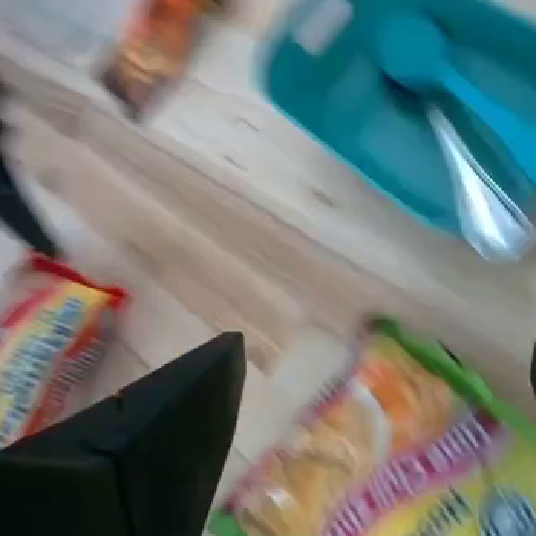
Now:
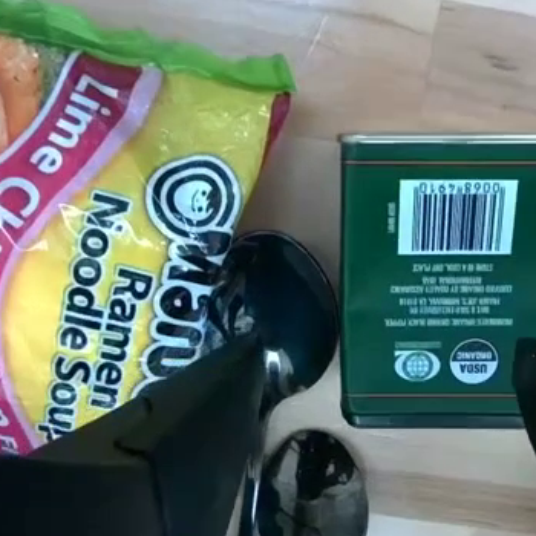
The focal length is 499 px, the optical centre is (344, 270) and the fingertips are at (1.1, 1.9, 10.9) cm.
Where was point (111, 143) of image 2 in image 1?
[474, 466]
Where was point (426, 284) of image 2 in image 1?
out of view
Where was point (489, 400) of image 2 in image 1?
out of view
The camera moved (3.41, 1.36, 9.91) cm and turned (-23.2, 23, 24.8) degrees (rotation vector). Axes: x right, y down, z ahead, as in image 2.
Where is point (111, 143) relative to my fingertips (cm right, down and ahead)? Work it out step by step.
In image 1: (474, 466)
Lens distortion: small
With the camera's turn undone = (474, 466) rotated by (23.2, -23, -24.8) degrees = (294, 231)
Parallax in x = 294 − 111 = 183 px
Pixels from centre = 294 − 344 = -50 px
Depth = (focal length × move right − pixels from centre × move ahead) / parallax = (499 × 3.41 − (-50) × 9.91) / 183 = (1701.59 − (-495.5)) / 183 = 2197.09 / 183 = 12.0 cm
Right of the camera = (x − centre x) × depth / focal length = (111 − 344) × 12.0 / 499 = -5.6 cm
Down from the camera = (y − centre y) × depth / focal length = (143 − 270) × 12.0 / 499 = -3.1 cm
From the fingertips = (right, down, depth) − fingertips = (-5.6, -3.1, 12.0) − (1.1, 1.9, 10.9) = (-6.7, -5.0, 1.1) cm
Between the fingers? no
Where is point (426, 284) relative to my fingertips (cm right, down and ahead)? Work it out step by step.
In image 1: out of view, so can't triangulate
Depth ≈ 13.0 cm
Right of the camera = (x − centre x) × depth / focal length = (426 − 344) × 13.0 / 499 = 2.1 cm
Down from the camera = (y − centre y) × depth / focal length = (284 − 270) × 13.0 / 499 = 0.4 cm
From the fingertips = (right, down, depth) − fingertips = (2.1, 0.4, 13.0) − (1.1, 1.9, 10.9) = (1.0, -1.5, 2.1) cm
Between the fingers? no
